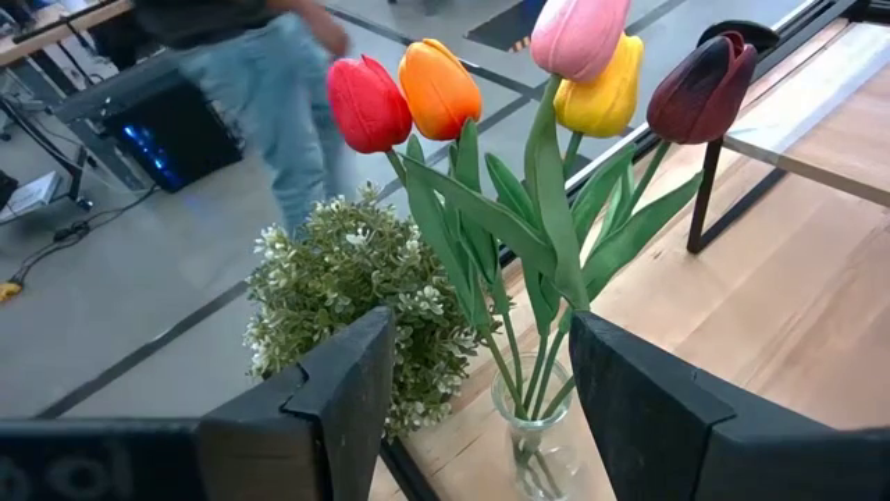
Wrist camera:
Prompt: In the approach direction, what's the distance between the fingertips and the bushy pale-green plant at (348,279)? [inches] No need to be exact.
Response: 6

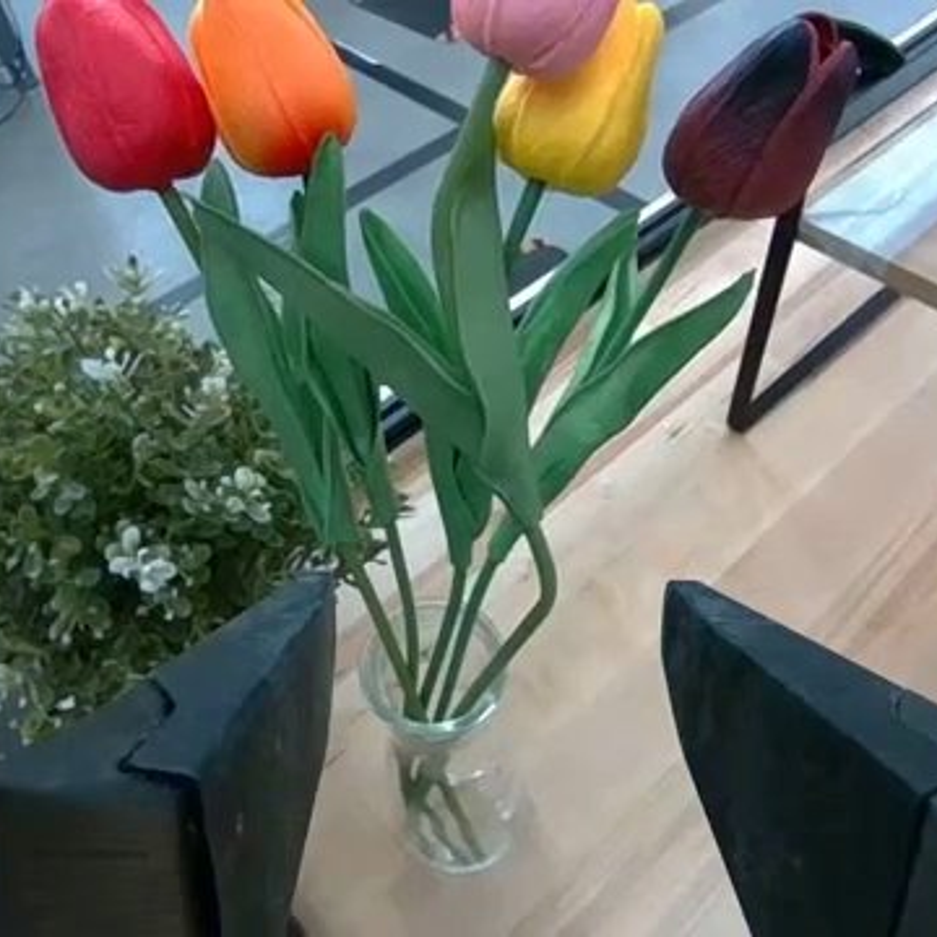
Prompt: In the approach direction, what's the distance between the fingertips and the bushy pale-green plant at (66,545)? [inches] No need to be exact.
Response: 5

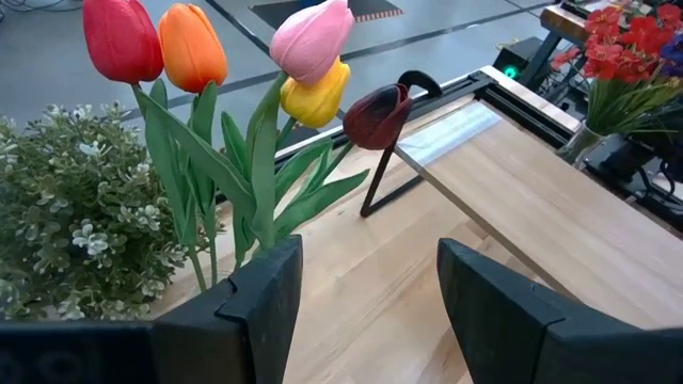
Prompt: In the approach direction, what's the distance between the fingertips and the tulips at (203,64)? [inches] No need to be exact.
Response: 4

